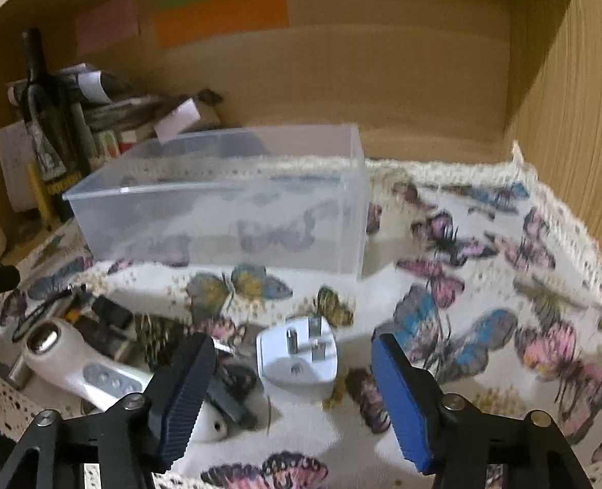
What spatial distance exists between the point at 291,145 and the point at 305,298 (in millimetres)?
212

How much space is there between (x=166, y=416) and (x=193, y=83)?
0.478m

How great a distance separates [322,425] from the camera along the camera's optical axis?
0.446ft

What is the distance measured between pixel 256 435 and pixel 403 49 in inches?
17.68

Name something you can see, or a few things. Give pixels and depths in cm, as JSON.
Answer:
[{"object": "box", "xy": [223, 199], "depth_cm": 20.7}, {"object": "plug", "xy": [300, 359], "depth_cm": 13.4}]

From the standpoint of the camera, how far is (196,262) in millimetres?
246

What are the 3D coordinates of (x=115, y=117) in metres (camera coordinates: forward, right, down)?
(0.340, -0.241, -0.171)

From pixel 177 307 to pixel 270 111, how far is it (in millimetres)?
332

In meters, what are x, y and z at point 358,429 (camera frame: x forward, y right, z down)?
(0.133, 0.028, 0.089)

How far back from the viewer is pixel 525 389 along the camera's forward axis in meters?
0.130

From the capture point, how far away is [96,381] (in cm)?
13.6

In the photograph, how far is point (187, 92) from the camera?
429mm

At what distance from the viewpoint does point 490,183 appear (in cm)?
33.8

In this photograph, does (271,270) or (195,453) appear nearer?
(195,453)

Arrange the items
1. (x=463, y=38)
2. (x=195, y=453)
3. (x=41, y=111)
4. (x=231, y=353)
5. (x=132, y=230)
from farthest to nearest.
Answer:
1. (x=463, y=38)
2. (x=41, y=111)
3. (x=132, y=230)
4. (x=231, y=353)
5. (x=195, y=453)

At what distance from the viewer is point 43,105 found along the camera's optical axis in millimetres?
272

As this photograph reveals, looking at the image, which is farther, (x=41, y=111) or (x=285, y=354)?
(x=41, y=111)

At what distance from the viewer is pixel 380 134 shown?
0.428 metres
